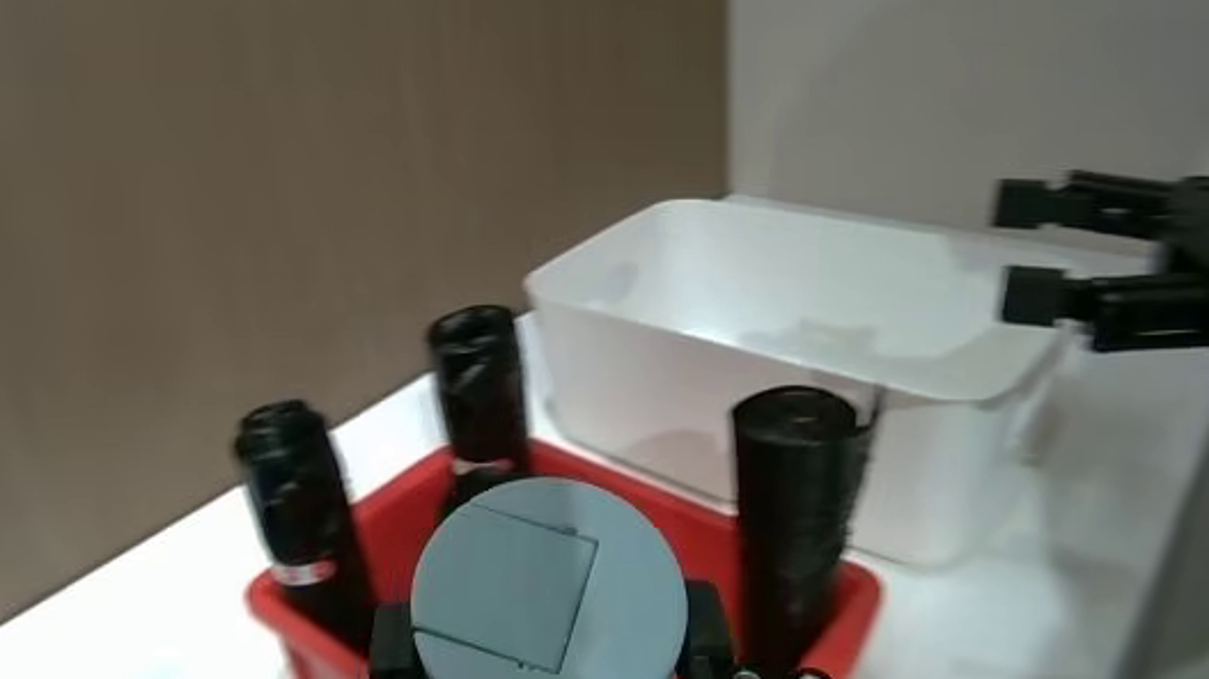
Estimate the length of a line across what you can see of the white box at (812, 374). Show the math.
Real size ≈ 28.9 cm
Edge pixels: (539, 326), (1042, 416)
Size in the image = √((1042 − 539)² + (416 − 326)²) = 511 px
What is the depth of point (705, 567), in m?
0.45
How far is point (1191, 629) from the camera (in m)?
0.91
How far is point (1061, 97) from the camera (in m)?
0.79
